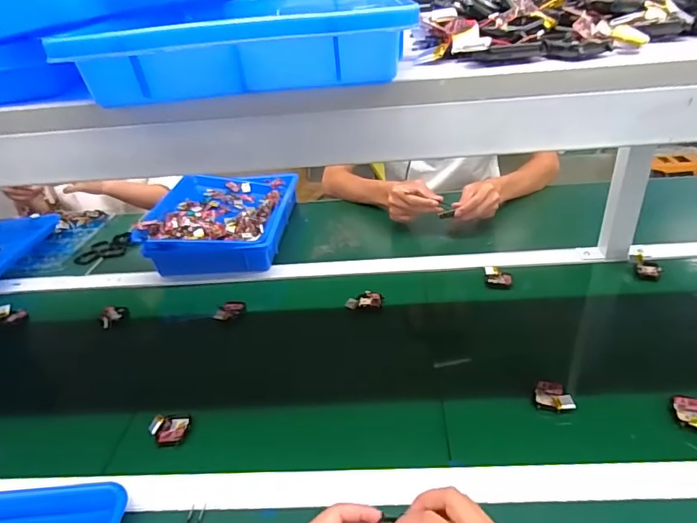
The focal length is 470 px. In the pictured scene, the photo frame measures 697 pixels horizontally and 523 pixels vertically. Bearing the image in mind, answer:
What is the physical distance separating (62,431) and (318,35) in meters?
0.90

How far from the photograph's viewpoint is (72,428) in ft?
2.93

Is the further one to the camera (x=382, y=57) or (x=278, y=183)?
(x=278, y=183)

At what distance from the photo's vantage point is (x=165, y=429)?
1.955 ft

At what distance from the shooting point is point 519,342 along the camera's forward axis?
40.25 inches

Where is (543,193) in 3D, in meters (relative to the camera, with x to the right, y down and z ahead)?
(0.430, -0.149, 1.016)

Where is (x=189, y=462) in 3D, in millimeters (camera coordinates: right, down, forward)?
(-194, 248, 588)

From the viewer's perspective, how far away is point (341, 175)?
3.603ft

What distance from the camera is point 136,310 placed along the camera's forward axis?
1116 millimetres

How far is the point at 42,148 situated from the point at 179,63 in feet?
0.43

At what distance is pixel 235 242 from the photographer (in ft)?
2.81

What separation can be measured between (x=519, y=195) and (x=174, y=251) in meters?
0.72

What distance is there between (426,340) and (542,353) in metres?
0.29

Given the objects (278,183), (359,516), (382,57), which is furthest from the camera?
(278,183)

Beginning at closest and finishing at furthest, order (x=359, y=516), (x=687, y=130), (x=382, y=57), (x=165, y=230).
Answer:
(x=382, y=57) < (x=687, y=130) < (x=359, y=516) < (x=165, y=230)

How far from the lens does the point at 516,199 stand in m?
1.06

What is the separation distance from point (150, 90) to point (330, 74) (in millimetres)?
111

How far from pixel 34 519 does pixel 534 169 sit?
40.29 inches

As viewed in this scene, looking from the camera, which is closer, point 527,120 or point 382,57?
point 382,57

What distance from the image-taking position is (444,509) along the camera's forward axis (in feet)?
1.26

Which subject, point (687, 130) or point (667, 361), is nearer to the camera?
point (687, 130)

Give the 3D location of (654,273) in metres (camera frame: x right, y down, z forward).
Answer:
(0.503, 0.019, 0.755)

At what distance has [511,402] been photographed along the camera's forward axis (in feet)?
1.92
